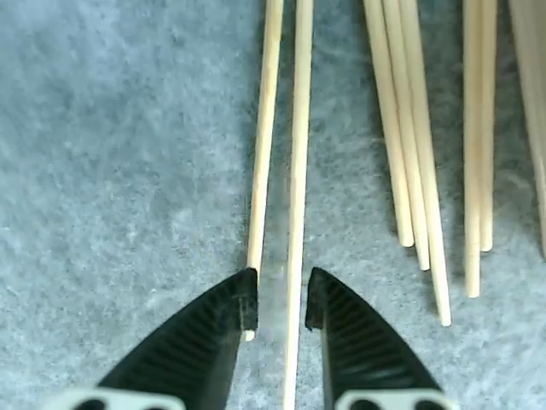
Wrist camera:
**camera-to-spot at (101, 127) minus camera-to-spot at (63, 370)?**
-0.034 m

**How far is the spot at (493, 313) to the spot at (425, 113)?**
0.101 m

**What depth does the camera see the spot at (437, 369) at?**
0.186 m

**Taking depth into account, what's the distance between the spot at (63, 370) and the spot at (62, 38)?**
0.141 m

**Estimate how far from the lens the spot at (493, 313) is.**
0.178 m

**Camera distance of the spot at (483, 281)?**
0.172 m

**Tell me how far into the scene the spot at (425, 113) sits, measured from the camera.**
0.143 m

